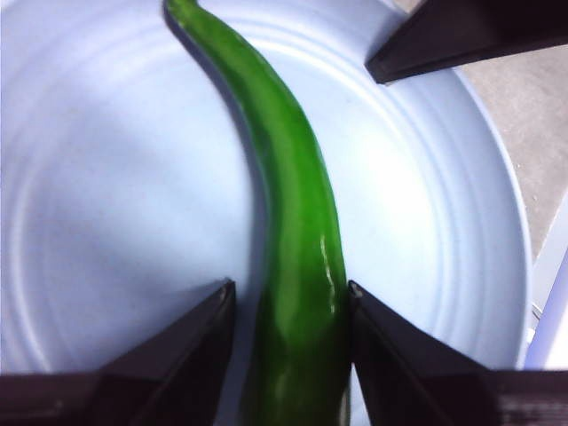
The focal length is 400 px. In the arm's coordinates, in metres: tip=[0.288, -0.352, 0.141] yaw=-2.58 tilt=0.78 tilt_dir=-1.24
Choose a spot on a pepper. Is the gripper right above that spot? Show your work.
Pepper: pixel (297, 223)
Where the gripper would land: (290, 294)
Gap right in the image: about 0.000 m
Gap up in the image: about 0.020 m
Image right, in the arm's axes = (cos(yaw), sin(yaw)) = (cos(-2.58), sin(-2.58)) = (-0.846, -0.533)
Image up, in the arm's axes = (-sin(yaw), cos(yaw)) = (0.533, -0.846)
Move = gap right * image right + gap up * image up = 0.000 * (-0.846, -0.533) + 0.020 * (0.533, -0.846) = (0.011, -0.017) m
New position = tip + move = (0.288, -0.352) + (0.011, -0.017) = (0.299, -0.369) m
Distance to move = sqrt(0.011^2 + (-0.017)^2) = 0.02025 m
Lined up (within 0.02 m)? 0.02025 >= 0.02, so no
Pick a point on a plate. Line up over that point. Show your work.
Plate: pixel (107, 177)
Where the gripper would land: (290, 294)
Gap right in the image: about -0.061 m
Gap up in the image: about 0.036 m
Image right, in the arm's axes = (cos(yaw), sin(yaw)) = (cos(-2.58), sin(-2.58)) = (-0.846, -0.533)
Image up, in the arm's axes = (-sin(yaw), cos(yaw)) = (0.533, -0.846)
Move = gap right * image right + gap up * image up = -0.061 * (-0.846, -0.533) + 0.036 * (0.533, -0.846) = (0.071, 0.002) m
New position = tip + move = (0.288, -0.352) + (0.071, 0.002) = (0.359, -0.350) m
Distance to move = sqrt(0.071^2 + 0.002^2) = 0.071 m
Lined up already (within 0.02 m)? 0.071 >= 0.02, so no
